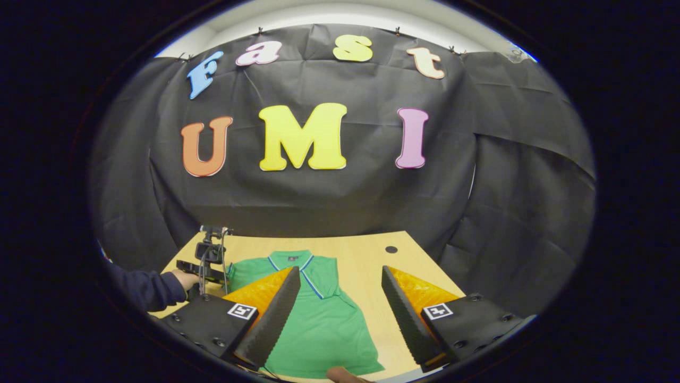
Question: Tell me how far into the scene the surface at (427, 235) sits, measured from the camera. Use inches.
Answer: Looks like 33.2 inches.

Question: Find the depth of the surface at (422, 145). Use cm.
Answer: That's 68.1 centimeters.

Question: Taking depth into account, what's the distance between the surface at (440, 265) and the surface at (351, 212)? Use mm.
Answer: About 774 millimeters apart.

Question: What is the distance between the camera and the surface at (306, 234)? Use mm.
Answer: That's 775 millimeters.

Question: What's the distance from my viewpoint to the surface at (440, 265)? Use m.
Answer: Approximately 0.910 meters.

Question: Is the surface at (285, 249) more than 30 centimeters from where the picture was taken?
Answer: Yep

